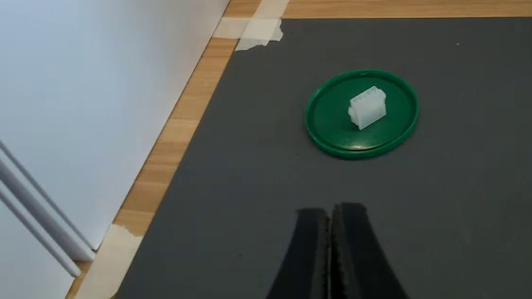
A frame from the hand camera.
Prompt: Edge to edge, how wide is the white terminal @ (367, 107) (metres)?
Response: Somewhere near 0.031 m.

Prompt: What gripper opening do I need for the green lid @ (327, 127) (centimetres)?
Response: My estimate is 8.6 cm.

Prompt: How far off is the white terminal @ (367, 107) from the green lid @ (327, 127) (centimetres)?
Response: roughly 3.6 cm

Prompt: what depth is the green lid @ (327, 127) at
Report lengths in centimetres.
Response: Around 43.7 cm.

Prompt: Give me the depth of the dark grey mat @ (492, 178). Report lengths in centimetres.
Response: It's roughly 38.4 cm from the lens.

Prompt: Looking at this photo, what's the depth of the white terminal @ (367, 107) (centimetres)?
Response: Somewhere near 42.5 cm.

